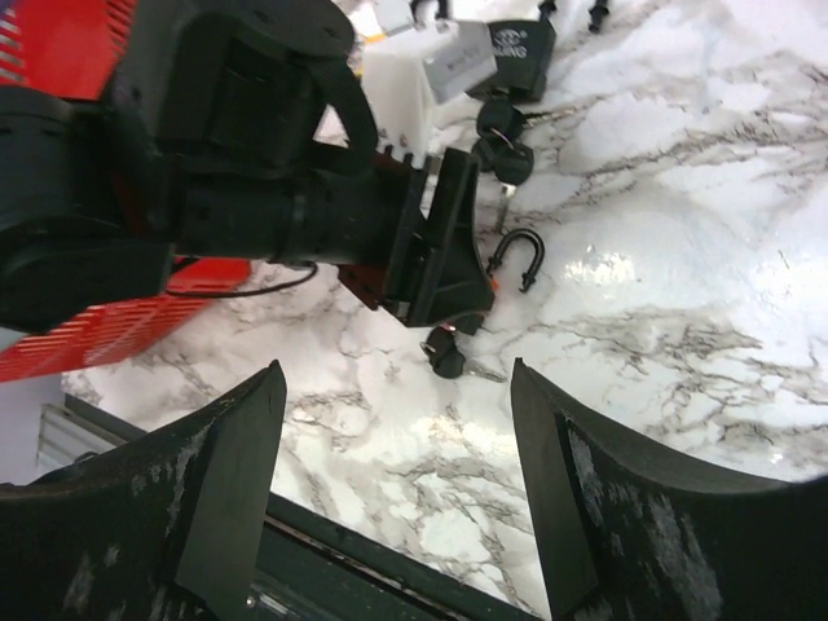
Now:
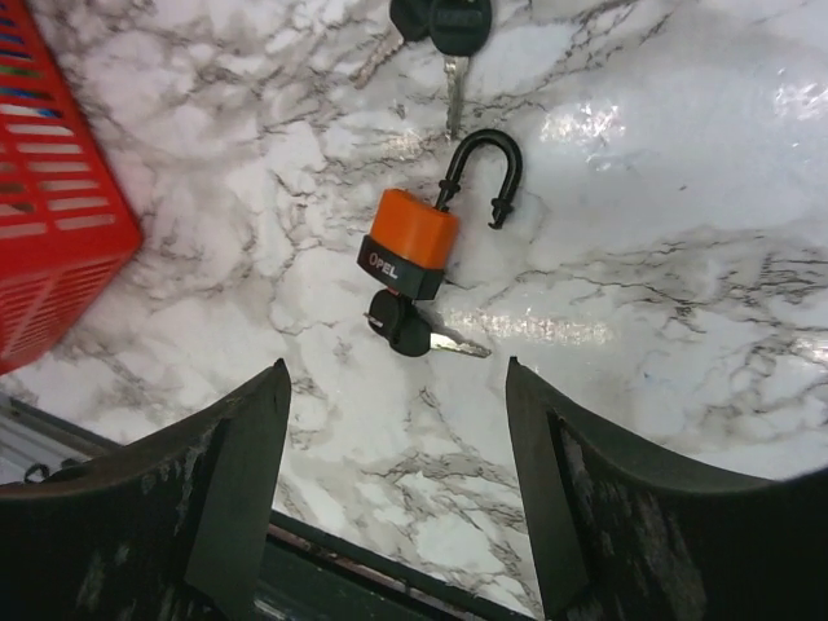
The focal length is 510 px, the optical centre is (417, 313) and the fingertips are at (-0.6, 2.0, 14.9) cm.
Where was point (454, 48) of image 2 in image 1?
[508, 179]
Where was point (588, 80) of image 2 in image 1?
[587, 210]
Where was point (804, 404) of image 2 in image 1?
[707, 426]
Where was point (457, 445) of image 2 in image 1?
[468, 451]
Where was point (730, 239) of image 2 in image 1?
[665, 314]
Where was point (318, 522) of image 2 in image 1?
[339, 516]
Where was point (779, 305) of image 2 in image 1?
[693, 359]
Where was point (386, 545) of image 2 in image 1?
[394, 538]
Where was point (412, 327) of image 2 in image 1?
[450, 357]
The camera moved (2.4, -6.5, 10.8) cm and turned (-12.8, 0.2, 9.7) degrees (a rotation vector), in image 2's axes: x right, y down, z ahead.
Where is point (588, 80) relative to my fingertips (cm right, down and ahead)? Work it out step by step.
In image 1: (587, 210)
Lens distortion: small
Without the rotation = (587, 210) rotated by (12.8, -0.2, -9.7) degrees = (567, 54)
Parallax in y = 54 - 80 = -26 px
Pixels from centre = 54 - 313 = -259 px
Depth = (focal length · move down - pixels from centre · move ahead) / parallax = (510 · (-6.5) - (-259) · 10.8) / (-26) = (-3315 - (-2797.2)) / (-26) = -517.8 / (-26) = 19.9 cm
Right of the camera = (x - centre x) · depth / focal length = (588 - 417) · 19.9 / 510 = 6.7 cm
Down from the camera = (y - centre y) · depth / focal length = (80 - 313) · 19.9 / 510 = -9.1 cm
Offset = (right, down, depth) - fingertips = (6.7, -9.1, 19.9) - (-0.6, 2.0, 14.9) = (7.3, -11.1, 5.0) cm
Between the fingers? no
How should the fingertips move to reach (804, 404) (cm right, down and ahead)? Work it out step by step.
In image 1: (707, 426)
Lens distortion: small
Without the rotation = (707, 426) rotated by (12.8, -0.2, -9.7) degrees = (706, 262)
Parallax in y = 262 - 404 = -142 px
Pixels from centre = 262 - 313 = -51 px
Depth = (focal length · move down - pixels from centre · move ahead) / parallax = (510 · (-6.5) - (-51) · 10.8) / (-142) = (-3315 - (-550.8)) / (-142) = -2764.2 / (-142) = 19.5 cm
Right of the camera ≈ 15.0 cm
Down from the camera ≈ 3.5 cm
Offset = (right, down, depth) - fingertips = (15.0, 3.5, 19.5) - (-0.6, 2.0, 14.9) = (15.6, 1.5, 4.6) cm
Between the fingers? no
